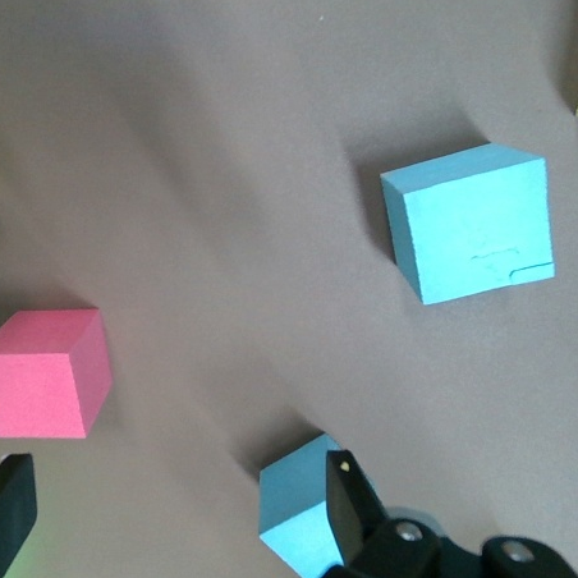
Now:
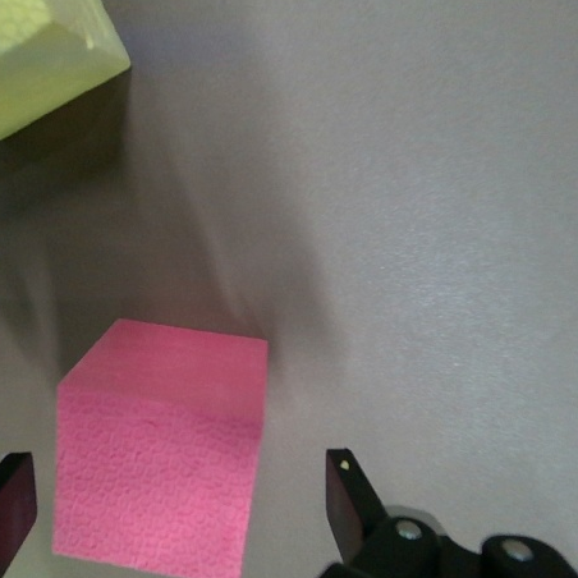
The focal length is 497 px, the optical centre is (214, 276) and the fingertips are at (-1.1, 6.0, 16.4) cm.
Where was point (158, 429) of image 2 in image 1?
[24, 367]
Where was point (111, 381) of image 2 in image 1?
[1, 348]
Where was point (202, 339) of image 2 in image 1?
[55, 315]
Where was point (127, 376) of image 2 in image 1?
[10, 343]
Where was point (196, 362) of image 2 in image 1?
[49, 330]
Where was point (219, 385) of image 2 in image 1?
[53, 340]
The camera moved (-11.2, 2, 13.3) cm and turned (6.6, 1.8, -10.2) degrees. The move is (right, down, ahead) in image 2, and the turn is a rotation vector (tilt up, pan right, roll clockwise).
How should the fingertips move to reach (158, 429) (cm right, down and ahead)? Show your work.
Same point in image 1: (24, 367)
Lens distortion: small
With the camera's turn undone = (24, 367) rotated by (-6.6, -1.8, 10.2) degrees = (-18, 391)
Disparity in x = -18 - 158 = -176 px
Pixels from centre = -18 - 214 = -232 px
Depth = (focal length × move right - pixels from centre × move ahead) / disparity = (497 × (-11.2) - (-232) × 13.3) / (-176) = (-5566.4 - (-3085.6)) / (-176) = -2480.8 / (-176) = 14.1 cm
Right of the camera = (x - centre x) × depth / focal length = (158 - 214) × 14.1 / 497 = -1.6 cm
Down from the camera = (y - centre y) × depth / focal length = (429 - 276) × 14.1 / 497 = 4.3 cm
Offset = (right, down, depth) - fingertips = (-1.6, 4.3, 14.1) - (-1.1, 6.0, 16.4) = (-0.5, -1.7, -2.3) cm
Between the fingers? no
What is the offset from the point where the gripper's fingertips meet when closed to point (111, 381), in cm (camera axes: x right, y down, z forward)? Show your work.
Same point in image 1: (1, 348)
Lens distortion: small
With the camera's turn undone = (1, 348) rotated by (-6.6, -1.8, 10.2) degrees = (-37, 367)
Disparity in x = -37 - 111 = -148 px
Pixels from centre = -37 - 214 = -251 px
Depth = (focal length × move right - pixels from centre × move ahead) / disparity = (497 × (-11.2) - (-251) × 13.3) / (-148) = (-5566.4 - (-3338.3)) / (-148) = -2228.1 / (-148) = 15.1 cm
Right of the camera = (x - centre x) × depth / focal length = (111 - 214) × 15.1 / 497 = -3.1 cm
Down from the camera = (y - centre y) × depth / focal length = (381 - 276) × 15.1 / 497 = 3.2 cm
Offset = (right, down, depth) - fingertips = (-3.1, 3.2, 15.1) - (-1.1, 6.0, 16.4) = (-2.0, -2.8, -1.3) cm
Between the fingers? no
